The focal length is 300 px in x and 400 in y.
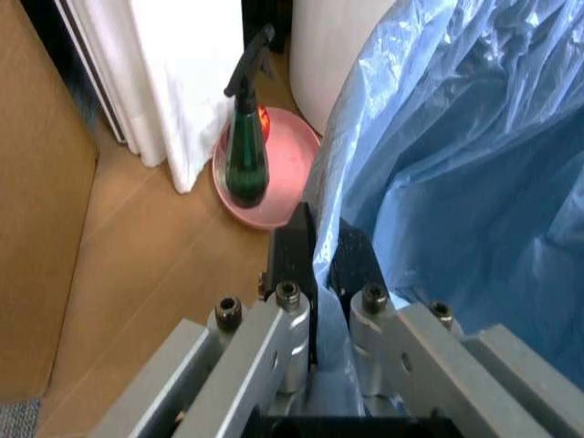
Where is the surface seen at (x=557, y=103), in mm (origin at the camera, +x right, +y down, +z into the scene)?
(150, -50, 167)

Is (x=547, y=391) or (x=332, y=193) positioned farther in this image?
(x=332, y=193)

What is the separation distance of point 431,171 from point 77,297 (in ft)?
1.701

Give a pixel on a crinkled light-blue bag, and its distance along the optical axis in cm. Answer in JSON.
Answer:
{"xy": [456, 164], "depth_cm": 20.2}

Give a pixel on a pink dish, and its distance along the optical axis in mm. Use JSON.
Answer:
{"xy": [283, 182], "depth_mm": 568}

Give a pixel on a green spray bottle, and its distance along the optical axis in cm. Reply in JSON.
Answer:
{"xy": [245, 160], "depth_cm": 47.5}

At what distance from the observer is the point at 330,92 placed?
21.82 inches

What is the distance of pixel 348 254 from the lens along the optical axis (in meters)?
0.110

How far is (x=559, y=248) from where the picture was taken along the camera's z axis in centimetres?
19.5

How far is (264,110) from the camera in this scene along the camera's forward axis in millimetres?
545

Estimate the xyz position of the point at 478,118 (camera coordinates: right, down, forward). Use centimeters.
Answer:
(11.5, -4.7, 18.1)

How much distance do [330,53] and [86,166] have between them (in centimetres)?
44.9

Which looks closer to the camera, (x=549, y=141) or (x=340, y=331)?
(x=340, y=331)

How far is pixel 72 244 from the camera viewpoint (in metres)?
0.465

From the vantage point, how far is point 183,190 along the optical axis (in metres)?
0.531

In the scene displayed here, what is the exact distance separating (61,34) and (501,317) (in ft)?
2.087

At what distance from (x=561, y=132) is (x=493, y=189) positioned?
0.141 feet

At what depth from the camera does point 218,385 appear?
0.216 feet

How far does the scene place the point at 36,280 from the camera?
38.7 cm
